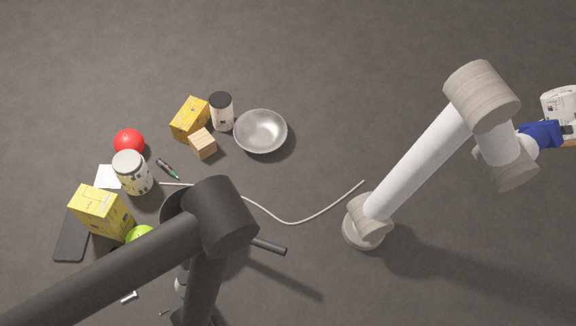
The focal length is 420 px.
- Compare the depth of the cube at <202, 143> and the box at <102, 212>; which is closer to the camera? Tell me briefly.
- The closer one is the box.
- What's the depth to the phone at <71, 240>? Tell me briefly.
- Its depth is about 109.5 centimetres.
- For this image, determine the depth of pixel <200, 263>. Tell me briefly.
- Depth: 60.7 centimetres.
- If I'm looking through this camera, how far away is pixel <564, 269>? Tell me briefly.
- 112.3 centimetres.
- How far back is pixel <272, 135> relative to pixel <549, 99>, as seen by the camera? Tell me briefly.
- 33.1 centimetres behind.
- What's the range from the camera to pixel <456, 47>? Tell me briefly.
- Its depth is about 153.5 centimetres.
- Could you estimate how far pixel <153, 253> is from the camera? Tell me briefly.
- The camera is 51.5 centimetres from pixel <153, 253>.
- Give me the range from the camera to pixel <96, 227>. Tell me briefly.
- Depth: 105.7 centimetres.
